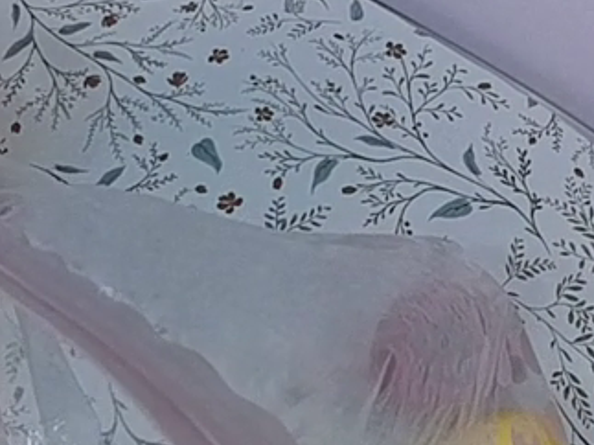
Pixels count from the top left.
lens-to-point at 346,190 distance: 0.438 m
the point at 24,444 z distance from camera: 0.350 m
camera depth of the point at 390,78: 0.489 m
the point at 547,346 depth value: 0.379 m
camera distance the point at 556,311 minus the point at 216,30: -0.130 m
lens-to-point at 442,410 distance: 0.320 m
